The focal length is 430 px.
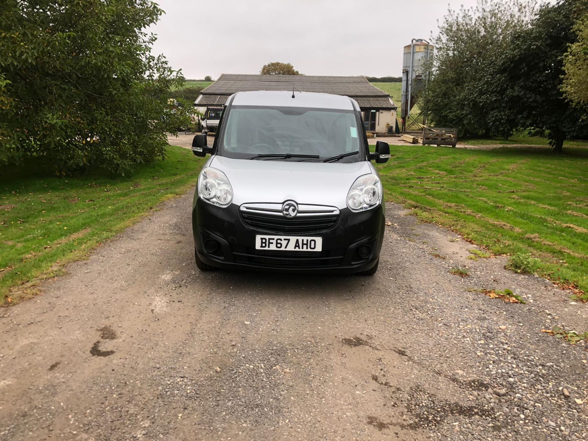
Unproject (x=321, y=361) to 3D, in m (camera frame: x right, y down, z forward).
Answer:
(0.21, 1.07, 3.23)

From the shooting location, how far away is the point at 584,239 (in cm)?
734

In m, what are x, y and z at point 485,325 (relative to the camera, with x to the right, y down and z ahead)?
(1.78, 0.97, 3.95)

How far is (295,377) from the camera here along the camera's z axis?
3.01 meters

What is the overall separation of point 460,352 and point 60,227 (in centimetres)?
684

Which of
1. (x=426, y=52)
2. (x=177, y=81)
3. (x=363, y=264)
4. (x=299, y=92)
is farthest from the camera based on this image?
(x=426, y=52)

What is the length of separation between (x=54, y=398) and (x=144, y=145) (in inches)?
538

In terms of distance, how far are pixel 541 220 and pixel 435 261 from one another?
4.14 m

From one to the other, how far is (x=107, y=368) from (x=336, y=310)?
2.06 m

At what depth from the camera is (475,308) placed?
4316mm

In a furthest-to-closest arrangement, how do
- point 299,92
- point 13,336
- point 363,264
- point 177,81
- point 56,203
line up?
point 177,81, point 56,203, point 299,92, point 363,264, point 13,336

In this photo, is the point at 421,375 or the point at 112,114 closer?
the point at 421,375

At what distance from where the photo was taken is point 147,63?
1616cm

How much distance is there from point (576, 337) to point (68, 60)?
42.1ft

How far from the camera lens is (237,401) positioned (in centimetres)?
273

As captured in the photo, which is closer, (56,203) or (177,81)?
(56,203)

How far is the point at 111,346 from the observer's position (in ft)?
10.9

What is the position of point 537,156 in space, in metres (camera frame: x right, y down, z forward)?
(13.05, -3.43, 22.78)

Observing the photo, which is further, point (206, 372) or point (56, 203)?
point (56, 203)

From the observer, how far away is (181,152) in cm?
2370

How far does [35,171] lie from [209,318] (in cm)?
1391

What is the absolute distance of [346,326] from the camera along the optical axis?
3.83 metres

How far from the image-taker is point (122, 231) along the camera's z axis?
688 centimetres
